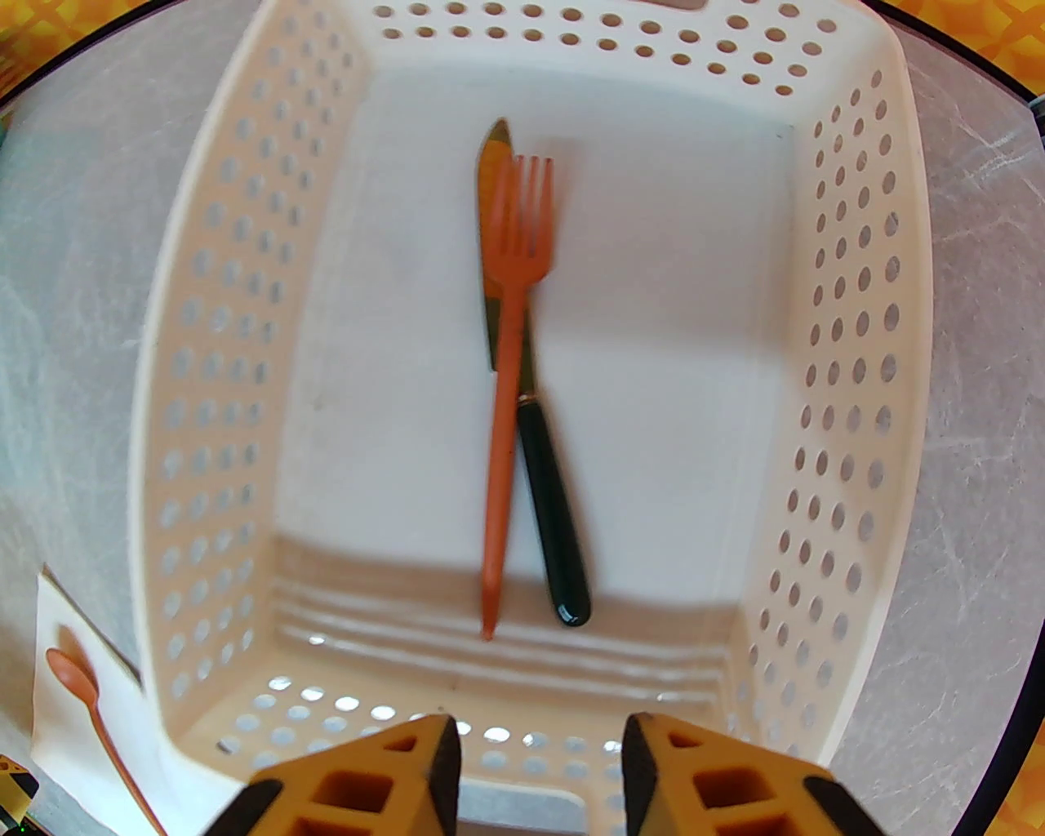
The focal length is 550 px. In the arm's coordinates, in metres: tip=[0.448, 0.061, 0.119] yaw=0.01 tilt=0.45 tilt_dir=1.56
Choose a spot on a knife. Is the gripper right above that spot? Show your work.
Knife: pixel (556, 523)
Where the gripper would land: (533, 574)
Offset right in the picture ~ 0.008 m
Offset up in the picture ~ 0.020 m
Picture right, in the arm's axes = (cos(yaw), sin(yaw)) = (cos(0.01), sin(0.01)) = (1.000, 0.010)
Picture up, in the arm's axes = (-sin(yaw), cos(yaw)) = (-0.010, 1.000)
Move = offset right * picture right + offset up * picture up = 0.008 * (1.000, 0.010) + 0.020 * (-0.010, 1.000) = (0.008, 0.020) m
New position = tip + move = (0.448, 0.061) + (0.008, 0.020) = (0.456, 0.081) m
Length of the move = sqrt(0.008**2 + 0.020**2) = 0.022 m
Lined up (within 0.02 m)? 0.022 >= 0.02, so no
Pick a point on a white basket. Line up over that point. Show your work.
White basket: pixel (906, 326)
Where the gripper would land: (533, 574)
Offset right in the picture ~ 0.099 m
Offset up in the picture ~ 0.080 m
Picture right, in the arm's axes = (cos(yaw), sin(yaw)) = (cos(0.01), sin(0.01)) = (1.000, 0.010)
Picture up, in the arm's axes = (-sin(yaw), cos(yaw)) = (-0.010, 1.000)
Move = offset right * picture right + offset up * picture up = 0.099 * (1.000, 0.010) + 0.080 * (-0.010, 1.000) = (0.098, 0.081) m
New position = tip + move = (0.448, 0.061) + (0.098, 0.081) = (0.546, 0.142) m
Length of the move = sqrt(0.098**2 + 0.081**2) = 0.127 m
Already lined up (within 0.02 m)? 0.127 >= 0.02, so no
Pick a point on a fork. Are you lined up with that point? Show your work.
Fork: pixel (507, 367)
Where the gripper would land: (533, 574)
Offset right in the picture ~ -0.009 m
Offset up in the picture ~ 0.075 m
Picture right, in the arm's axes = (cos(yaw), sin(yaw)) = (cos(0.01), sin(0.01)) = (1.000, 0.010)
Picture up, in the arm's axes = (-sin(yaw), cos(yaw)) = (-0.010, 1.000)
Move = offset right * picture right + offset up * picture up = -0.009 * (1.000, 0.010) + 0.075 * (-0.010, 1.000) = (-0.010, 0.075) m
New position = tip + move = (0.448, 0.061) + (-0.010, 0.075) = (0.438, 0.136) m
Length of the move = sqrt((-0.010)**2 + 0.075**2) = 0.076 m
Lined up (within 0.02 m)? 0.076 >= 0.02, so no
